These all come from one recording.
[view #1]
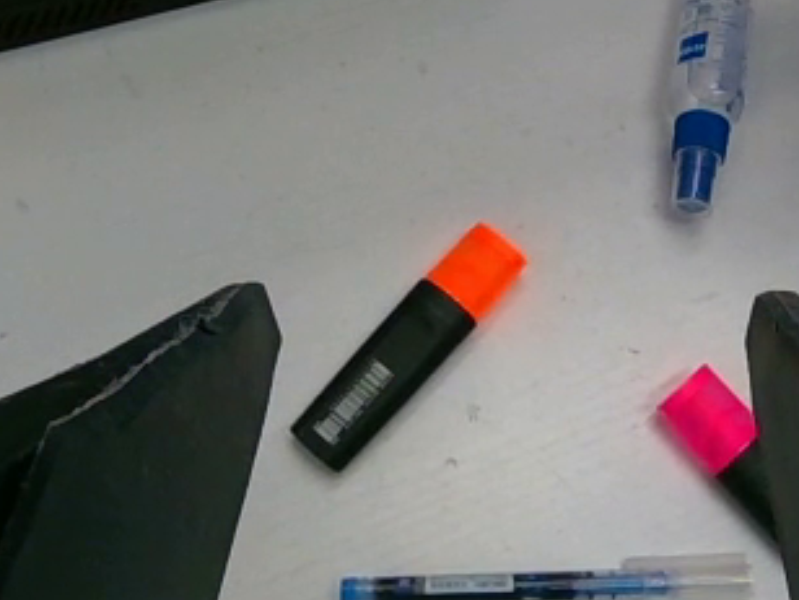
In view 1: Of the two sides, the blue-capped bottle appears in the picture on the right.
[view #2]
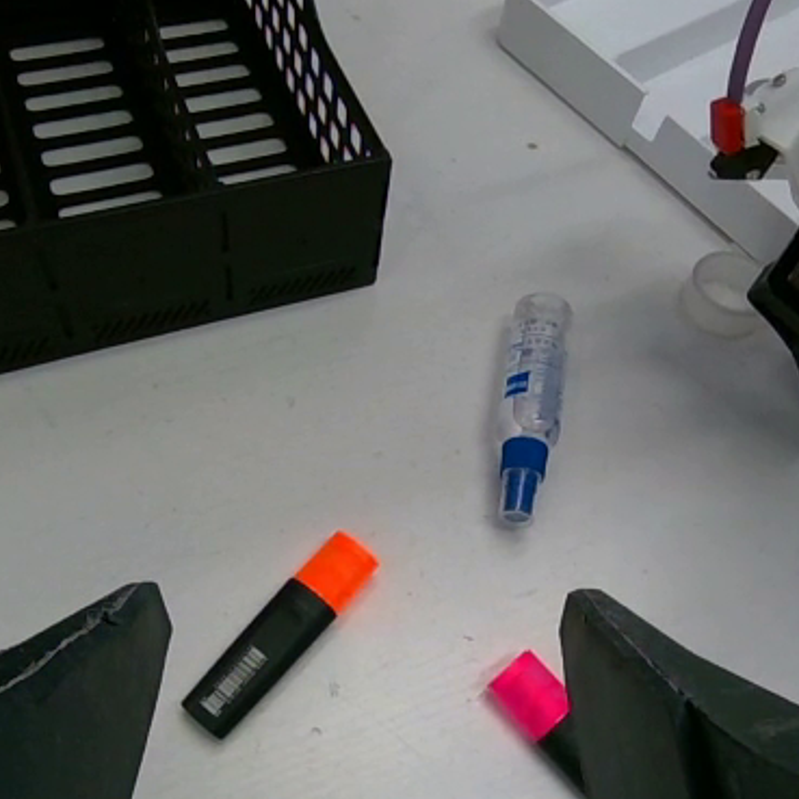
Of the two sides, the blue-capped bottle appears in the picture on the right.
